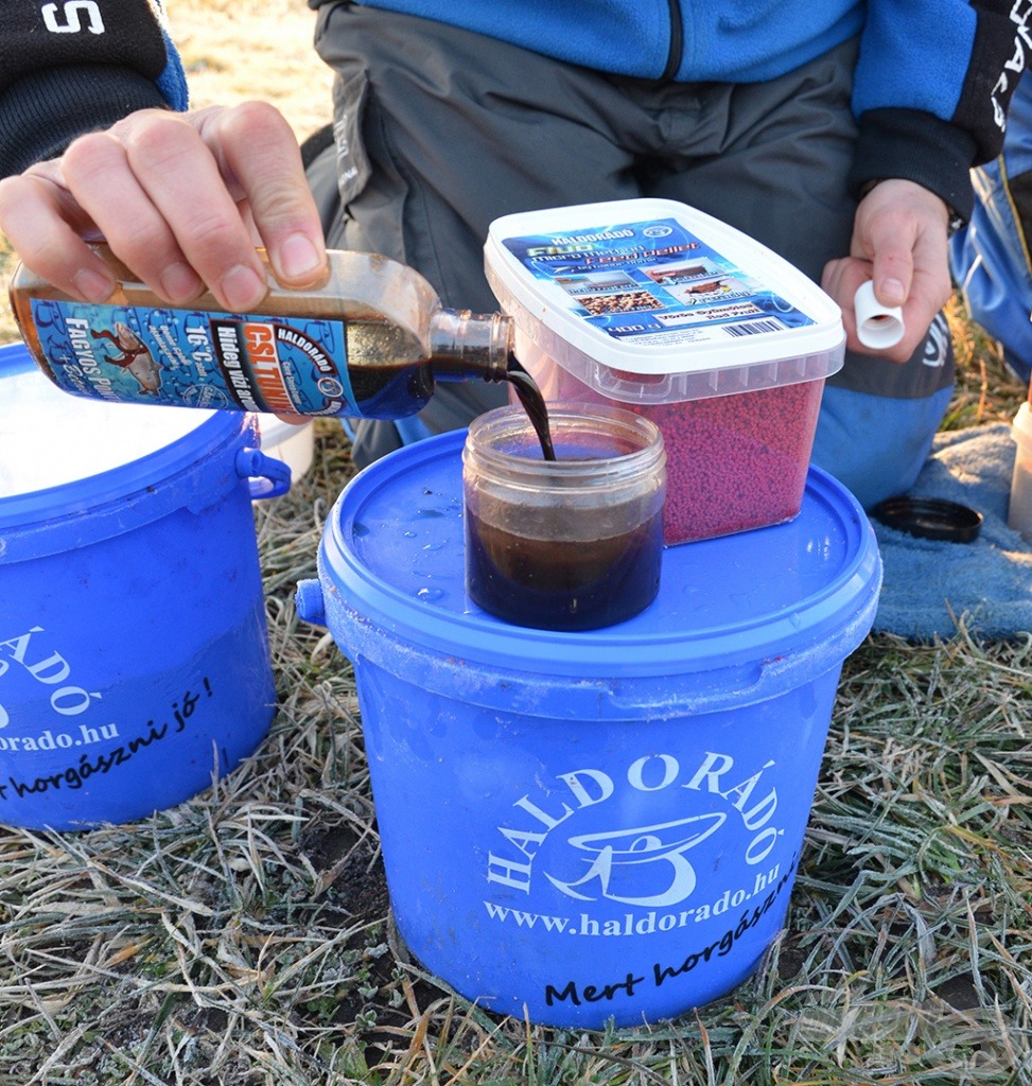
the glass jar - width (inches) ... 3.4
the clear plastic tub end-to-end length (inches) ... 7.2
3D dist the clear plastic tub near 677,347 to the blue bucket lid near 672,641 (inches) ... 5.5
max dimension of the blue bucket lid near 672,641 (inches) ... 10.2
